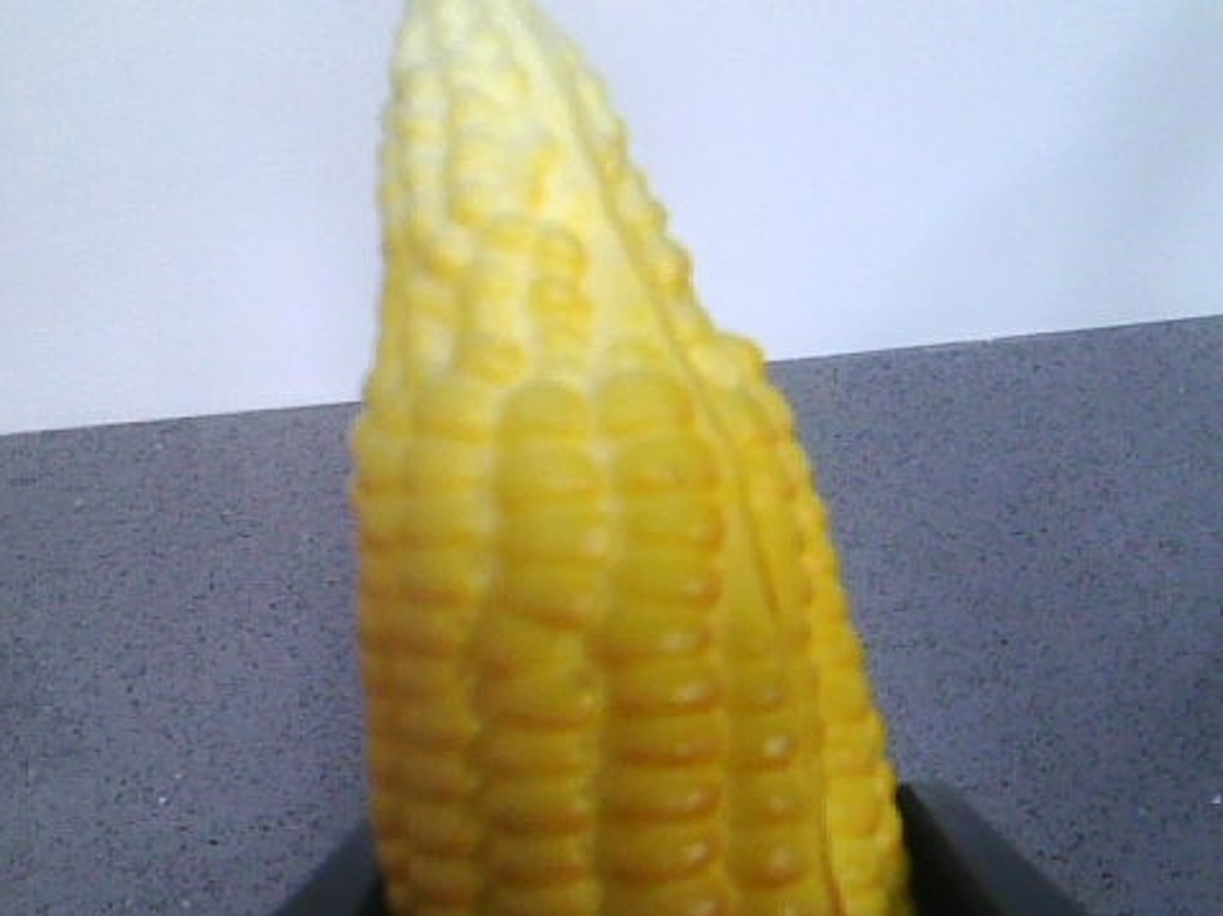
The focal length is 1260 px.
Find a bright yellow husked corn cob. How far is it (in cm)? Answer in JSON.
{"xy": [640, 845], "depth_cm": 8.9}
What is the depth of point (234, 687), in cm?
51.6
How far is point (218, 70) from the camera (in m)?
0.477
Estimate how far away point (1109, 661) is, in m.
0.526
